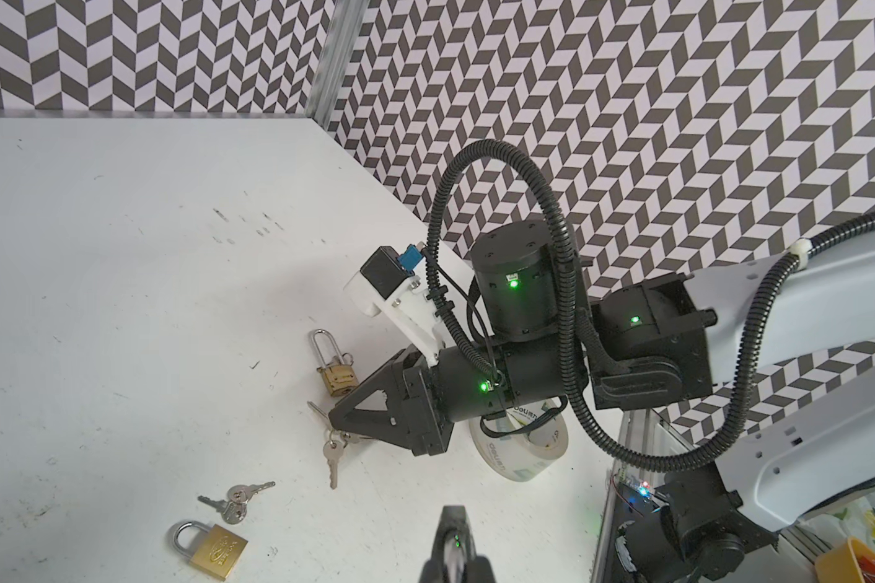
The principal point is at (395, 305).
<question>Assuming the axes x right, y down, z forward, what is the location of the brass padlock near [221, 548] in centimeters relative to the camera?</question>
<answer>(-14.3, 12.1, 26.4)</answer>
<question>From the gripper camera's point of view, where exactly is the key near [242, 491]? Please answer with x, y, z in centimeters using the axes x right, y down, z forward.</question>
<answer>(-14.5, 9.8, 29.7)</answer>
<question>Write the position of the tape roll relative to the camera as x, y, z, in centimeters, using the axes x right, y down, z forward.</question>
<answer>(7.5, 10.4, 42.4)</answer>
